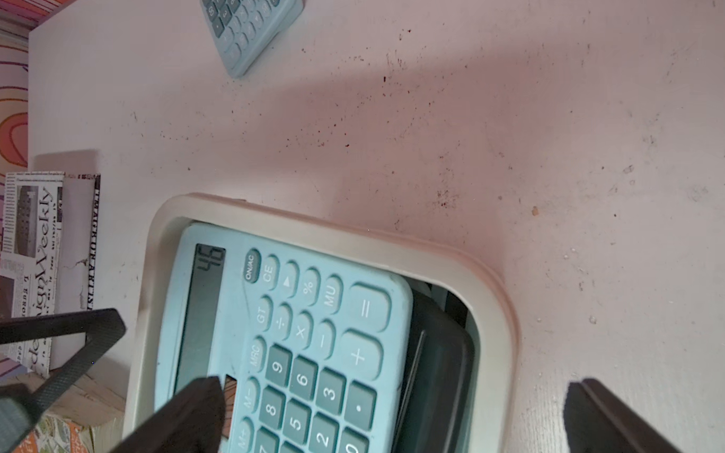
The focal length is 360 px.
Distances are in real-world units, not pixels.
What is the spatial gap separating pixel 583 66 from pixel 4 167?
0.887 m

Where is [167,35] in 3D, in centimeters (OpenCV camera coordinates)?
(-25.0, -23.2, 47.5)

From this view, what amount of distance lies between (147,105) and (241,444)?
1.434 ft

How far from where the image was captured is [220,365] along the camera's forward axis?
228mm

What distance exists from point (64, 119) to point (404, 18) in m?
0.585

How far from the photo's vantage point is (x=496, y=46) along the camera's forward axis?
26.0 cm

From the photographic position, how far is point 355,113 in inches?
12.93

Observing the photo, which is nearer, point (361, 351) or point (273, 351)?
point (361, 351)

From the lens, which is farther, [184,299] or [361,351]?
[184,299]

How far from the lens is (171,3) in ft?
1.551

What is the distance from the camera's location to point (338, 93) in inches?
13.34

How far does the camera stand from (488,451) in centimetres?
13.6

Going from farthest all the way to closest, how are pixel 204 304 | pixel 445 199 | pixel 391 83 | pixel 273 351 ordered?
1. pixel 391 83
2. pixel 445 199
3. pixel 204 304
4. pixel 273 351

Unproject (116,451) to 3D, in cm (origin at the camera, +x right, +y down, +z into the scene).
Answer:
(-4.9, 4.2, 8.2)

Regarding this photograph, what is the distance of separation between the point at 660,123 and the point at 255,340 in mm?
281

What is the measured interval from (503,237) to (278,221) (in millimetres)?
168

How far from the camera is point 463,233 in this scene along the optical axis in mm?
277

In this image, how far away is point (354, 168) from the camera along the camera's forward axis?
0.330m

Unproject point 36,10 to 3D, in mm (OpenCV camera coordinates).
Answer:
(-560, -353, 658)

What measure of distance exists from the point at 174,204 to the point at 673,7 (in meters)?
0.336

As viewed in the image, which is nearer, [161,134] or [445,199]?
[445,199]

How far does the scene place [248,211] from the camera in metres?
0.195

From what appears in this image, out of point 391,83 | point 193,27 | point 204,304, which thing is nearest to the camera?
point 204,304
